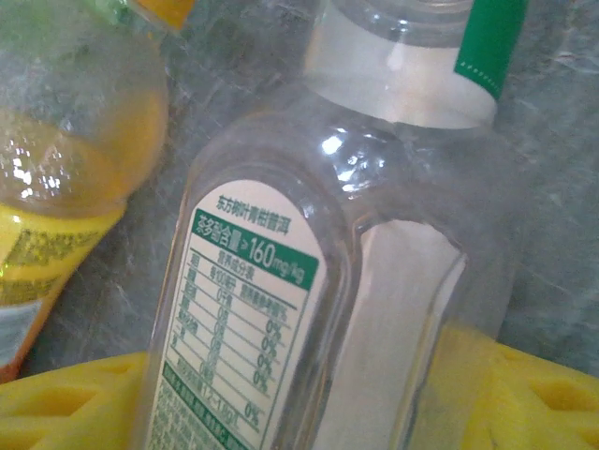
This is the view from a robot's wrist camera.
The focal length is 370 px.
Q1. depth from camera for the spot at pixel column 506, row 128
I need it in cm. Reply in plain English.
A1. From the lens, the spot at pixel column 506, row 128 is about 9.8 centimeters away.

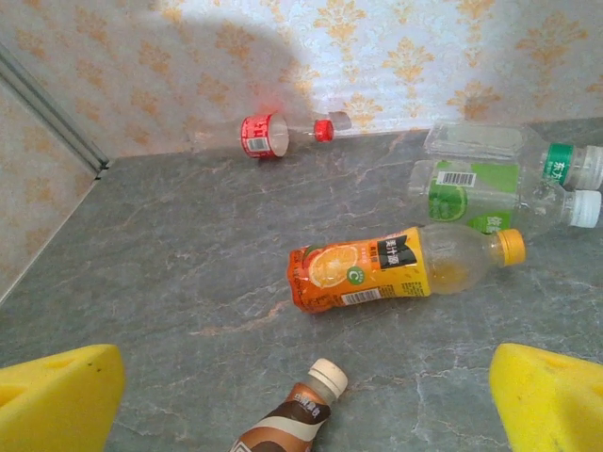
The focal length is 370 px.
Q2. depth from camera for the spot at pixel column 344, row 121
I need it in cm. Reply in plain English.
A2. From the lens, the spot at pixel column 344, row 121 is about 52.7 centimeters away.

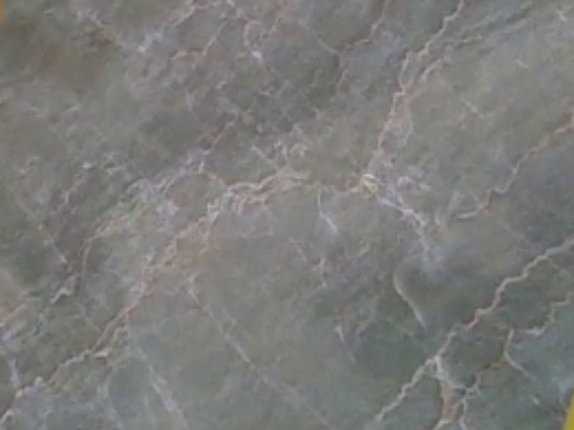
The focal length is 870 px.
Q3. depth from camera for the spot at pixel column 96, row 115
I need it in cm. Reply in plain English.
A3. From the lens, the spot at pixel column 96, row 115 is about 23.4 centimeters away.

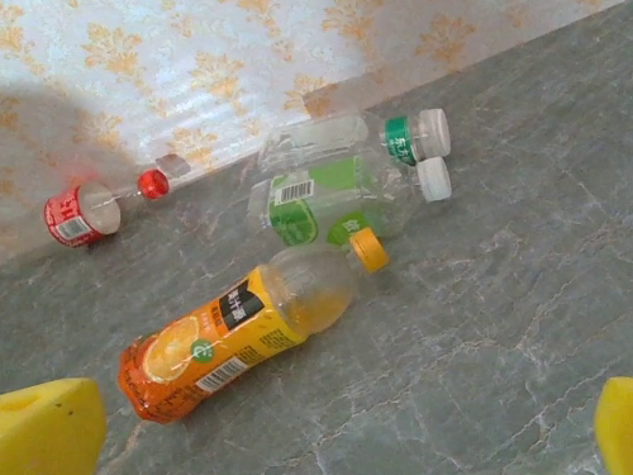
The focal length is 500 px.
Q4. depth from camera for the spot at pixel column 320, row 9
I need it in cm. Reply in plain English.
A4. From the lens, the spot at pixel column 320, row 9 is about 43.7 centimeters away.

